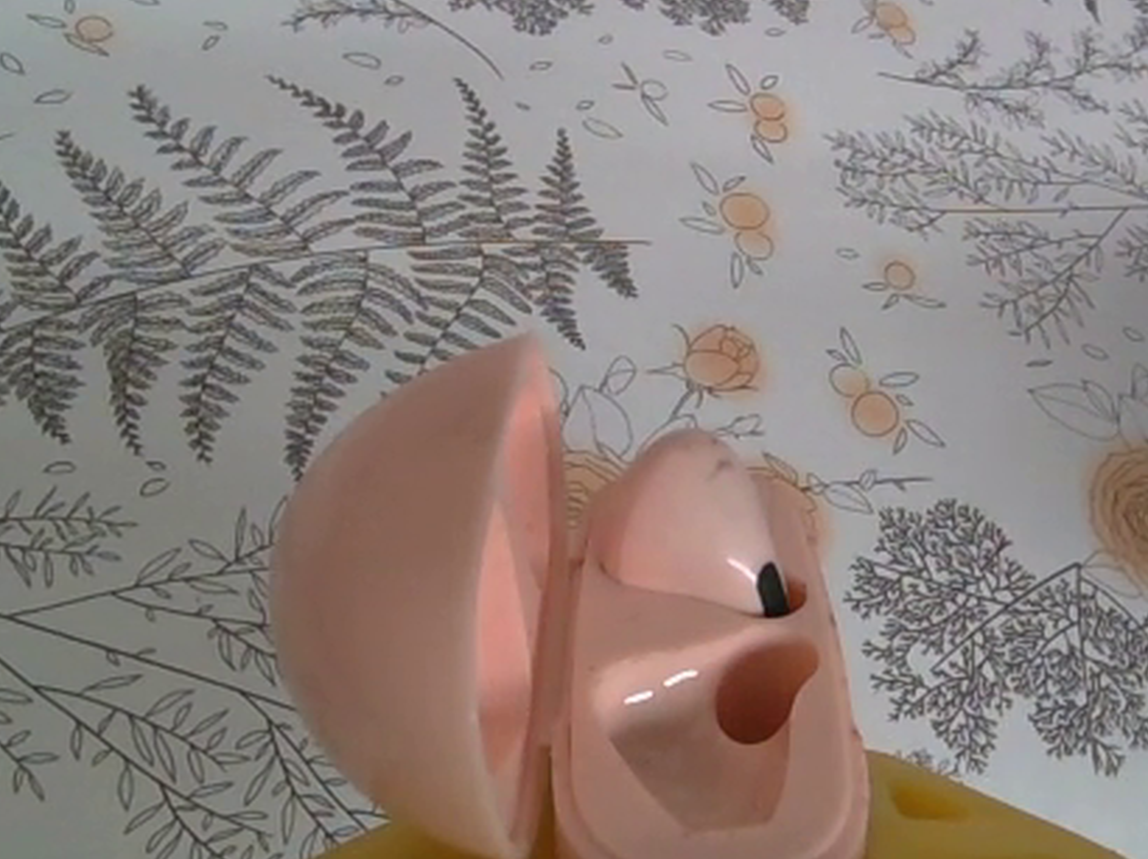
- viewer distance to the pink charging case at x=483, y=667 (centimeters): 6
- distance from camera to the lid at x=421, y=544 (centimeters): 6
